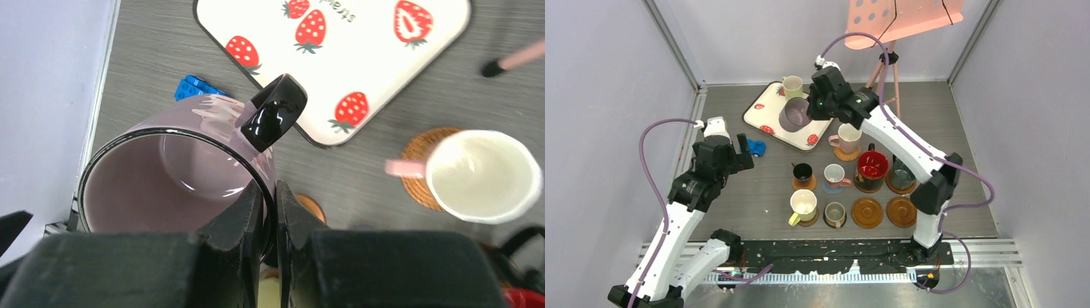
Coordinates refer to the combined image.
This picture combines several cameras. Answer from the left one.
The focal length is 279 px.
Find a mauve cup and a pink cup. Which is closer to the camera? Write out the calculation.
Mauve cup: pixel (170, 177), depth ~ 17.9 cm
Pink cup: pixel (482, 175), depth ~ 24.5 cm
Comparison: 17.9 < 24.5
Closer: mauve cup
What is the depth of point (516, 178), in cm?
23.5
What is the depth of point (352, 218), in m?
0.397
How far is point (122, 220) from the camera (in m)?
0.145
